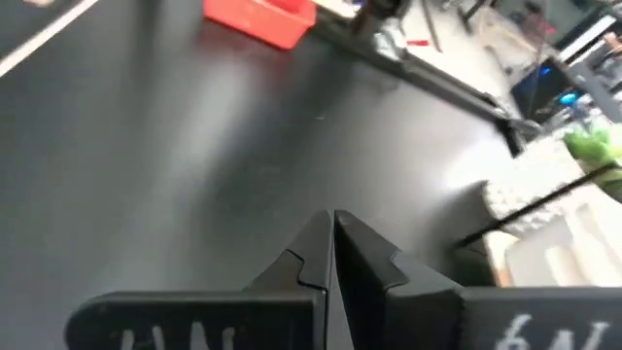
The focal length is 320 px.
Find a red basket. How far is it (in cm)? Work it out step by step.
Pixel: (277, 24)
Opposite edges: (224, 24), (314, 24)
Size in pixels = 314 - 224 = 90 px
Physical size ≈ 12.7 cm
Distance = focal length × physical size / size in pixels = 320 × 12.7 / 90 = 45.2 cm
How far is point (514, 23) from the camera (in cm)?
413.6
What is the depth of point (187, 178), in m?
0.287
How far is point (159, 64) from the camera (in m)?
0.350
